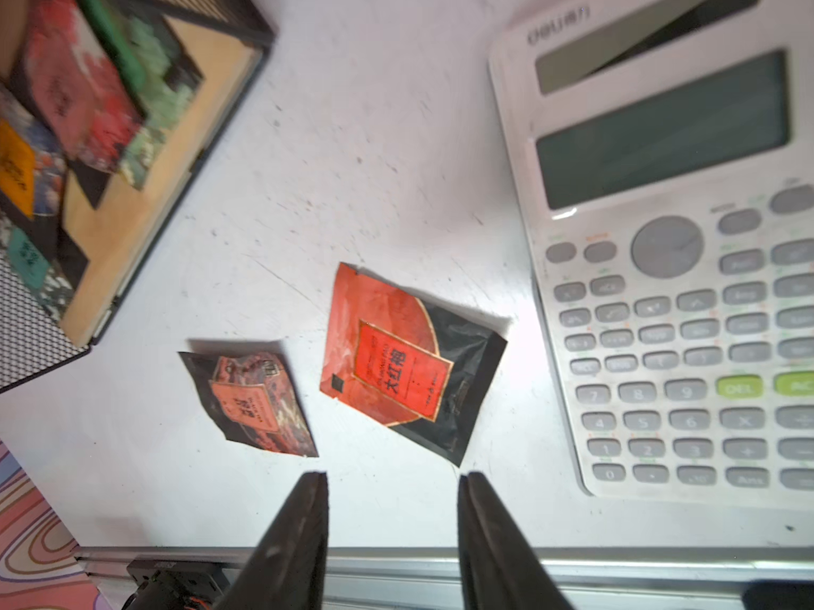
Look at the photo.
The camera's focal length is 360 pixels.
Pulling a blind down over this picture from the top, which disappears first: the calculator seen at (680, 303) or the darker crumpled sachet seen at (251, 401)?
The calculator
If a card slides sideways across the lens and the red-faced sachet seen at (404, 359) is still visible after the darker crumpled sachet seen at (251, 401) is hidden, which side did the card come from, right or left?
Left
If a wipe transition reveals the image starting from the right edge, is the gripper revealed after or before the darker crumpled sachet seen at (251, 401)?
Before
If the calculator seen at (680, 303) and the red-faced sachet seen at (404, 359) were packed in a box in reverse order from how the photo shows them, which side would the calculator seen at (680, 303) be on, left or right?
Left
If the two were slid sideways, each keeping its distance from the camera, until they overlapped in the picture, which of the darker crumpled sachet seen at (251, 401) or the calculator seen at (680, 303) would be on top?
The calculator
